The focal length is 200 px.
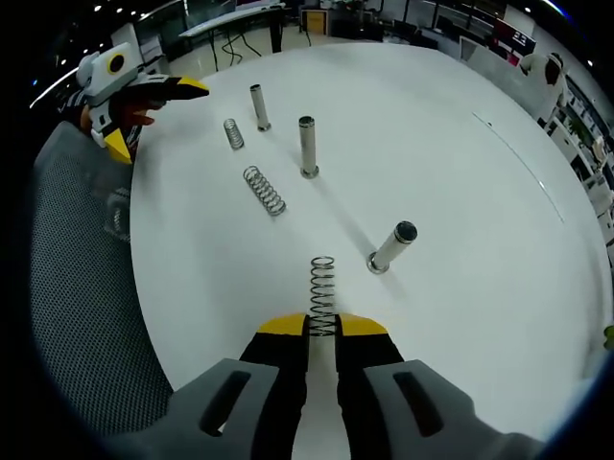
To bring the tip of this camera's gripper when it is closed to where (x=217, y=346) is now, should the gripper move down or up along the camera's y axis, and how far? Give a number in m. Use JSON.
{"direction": "down", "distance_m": 0.026}

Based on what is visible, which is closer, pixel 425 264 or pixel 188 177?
pixel 425 264

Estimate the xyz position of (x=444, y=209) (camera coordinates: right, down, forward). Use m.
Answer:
(0.122, -0.016, 0.164)

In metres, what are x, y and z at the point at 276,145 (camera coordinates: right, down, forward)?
(-0.041, -0.086, 0.203)

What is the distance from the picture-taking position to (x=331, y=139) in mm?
205

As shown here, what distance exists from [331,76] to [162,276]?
0.388 meters

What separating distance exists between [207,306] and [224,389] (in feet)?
0.340

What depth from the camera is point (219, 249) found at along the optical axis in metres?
0.151

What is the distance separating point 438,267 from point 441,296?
24 millimetres

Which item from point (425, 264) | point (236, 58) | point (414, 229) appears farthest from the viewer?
point (236, 58)

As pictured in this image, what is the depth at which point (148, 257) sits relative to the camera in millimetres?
148

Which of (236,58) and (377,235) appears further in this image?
(236,58)

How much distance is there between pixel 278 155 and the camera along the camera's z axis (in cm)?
19.6

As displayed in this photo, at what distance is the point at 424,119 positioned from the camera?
0.233m

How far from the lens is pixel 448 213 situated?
0.162m

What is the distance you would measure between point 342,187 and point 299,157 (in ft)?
0.178

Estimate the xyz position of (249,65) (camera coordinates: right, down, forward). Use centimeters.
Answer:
(-15.4, -38.0, 35.3)

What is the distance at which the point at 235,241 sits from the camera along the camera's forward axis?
0.507 ft

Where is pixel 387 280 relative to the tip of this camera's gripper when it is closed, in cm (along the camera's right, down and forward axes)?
(4.8, -2.2, 1.2)

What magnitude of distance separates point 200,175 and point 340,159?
0.148 metres

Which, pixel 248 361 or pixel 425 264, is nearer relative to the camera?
pixel 248 361

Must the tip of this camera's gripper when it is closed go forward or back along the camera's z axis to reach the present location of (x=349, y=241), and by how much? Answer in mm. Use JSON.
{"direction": "forward", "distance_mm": 27}

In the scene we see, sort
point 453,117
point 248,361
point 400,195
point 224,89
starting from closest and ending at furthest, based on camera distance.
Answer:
point 248,361 < point 400,195 < point 453,117 < point 224,89

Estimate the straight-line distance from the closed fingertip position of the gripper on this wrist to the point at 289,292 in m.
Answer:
0.029

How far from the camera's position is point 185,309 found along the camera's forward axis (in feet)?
0.422

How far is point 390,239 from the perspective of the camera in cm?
10.1

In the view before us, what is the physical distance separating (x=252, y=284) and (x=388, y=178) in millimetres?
149
